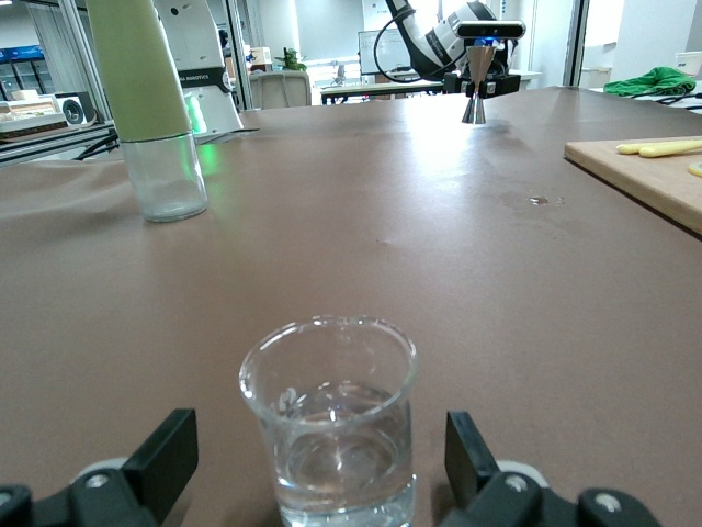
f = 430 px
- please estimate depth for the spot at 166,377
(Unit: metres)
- approximately 0.210 m
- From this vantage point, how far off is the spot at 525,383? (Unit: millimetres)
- approximately 186 mm
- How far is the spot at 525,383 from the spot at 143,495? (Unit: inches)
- approximately 6.0 in
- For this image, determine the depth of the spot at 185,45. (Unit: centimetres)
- approximately 88.5 cm
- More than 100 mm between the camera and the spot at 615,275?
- yes
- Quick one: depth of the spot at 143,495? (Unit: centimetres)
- approximately 11.1 cm
